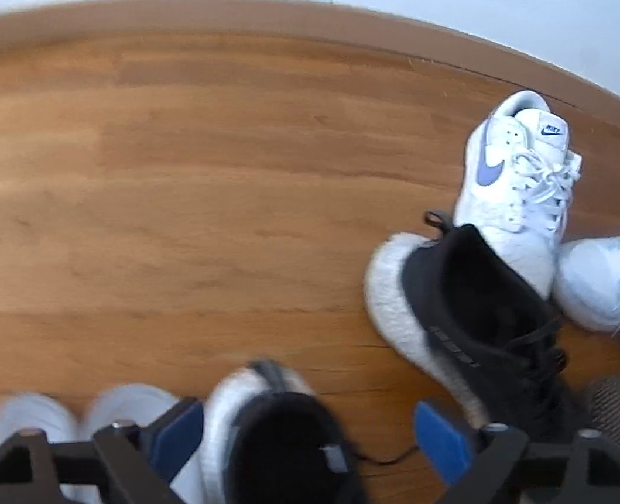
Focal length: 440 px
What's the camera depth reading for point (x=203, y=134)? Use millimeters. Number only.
384

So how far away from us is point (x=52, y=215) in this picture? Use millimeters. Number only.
317

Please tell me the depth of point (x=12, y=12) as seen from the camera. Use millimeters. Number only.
385

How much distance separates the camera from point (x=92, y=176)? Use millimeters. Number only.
341

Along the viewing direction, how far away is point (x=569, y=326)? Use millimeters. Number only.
363

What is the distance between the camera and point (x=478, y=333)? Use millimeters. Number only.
254

